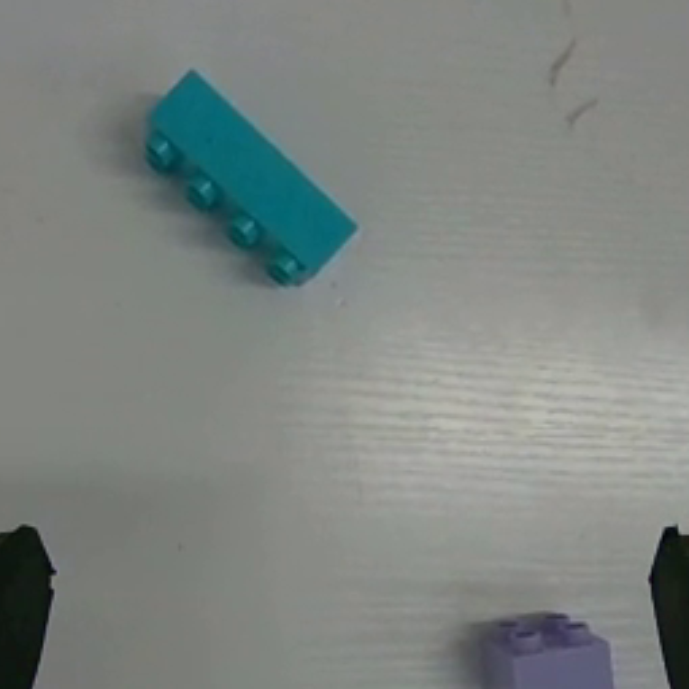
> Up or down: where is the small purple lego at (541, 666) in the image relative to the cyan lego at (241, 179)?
down
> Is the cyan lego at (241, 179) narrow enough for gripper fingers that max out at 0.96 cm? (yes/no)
no
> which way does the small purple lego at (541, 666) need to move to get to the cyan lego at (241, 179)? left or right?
left
